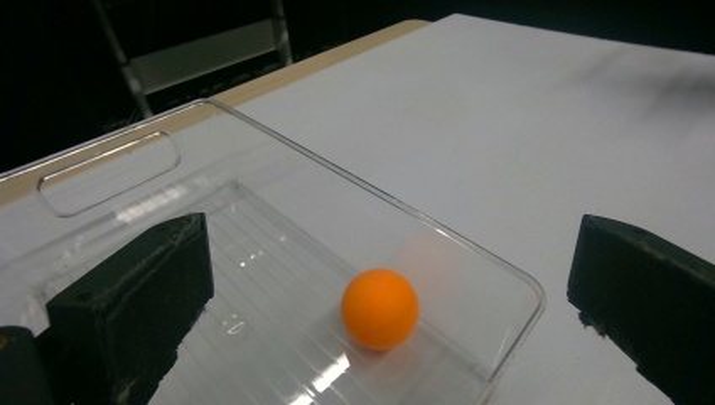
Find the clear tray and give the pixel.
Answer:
(279, 336)

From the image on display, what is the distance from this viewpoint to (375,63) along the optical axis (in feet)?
1.692

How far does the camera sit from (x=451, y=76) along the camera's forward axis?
473 mm

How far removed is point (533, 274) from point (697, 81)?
0.389m

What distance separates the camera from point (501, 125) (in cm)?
37.8

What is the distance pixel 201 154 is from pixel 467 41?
44.9 cm

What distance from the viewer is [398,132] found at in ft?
1.236

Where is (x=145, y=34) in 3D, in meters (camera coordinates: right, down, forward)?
(-0.877, -0.696, 1.503)

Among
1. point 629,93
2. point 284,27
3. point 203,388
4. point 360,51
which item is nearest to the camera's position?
point 203,388

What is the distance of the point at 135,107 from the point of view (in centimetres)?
157.8

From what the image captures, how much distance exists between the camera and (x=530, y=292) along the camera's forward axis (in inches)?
5.40

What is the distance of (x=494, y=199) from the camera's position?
29.4cm

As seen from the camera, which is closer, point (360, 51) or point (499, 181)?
point (499, 181)

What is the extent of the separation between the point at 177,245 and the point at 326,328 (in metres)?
0.157

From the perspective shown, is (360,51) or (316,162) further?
(360,51)

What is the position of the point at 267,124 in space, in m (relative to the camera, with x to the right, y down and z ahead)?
(-0.099, -0.086, 0.402)

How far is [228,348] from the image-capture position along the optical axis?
207 millimetres

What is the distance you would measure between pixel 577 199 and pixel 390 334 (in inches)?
8.08
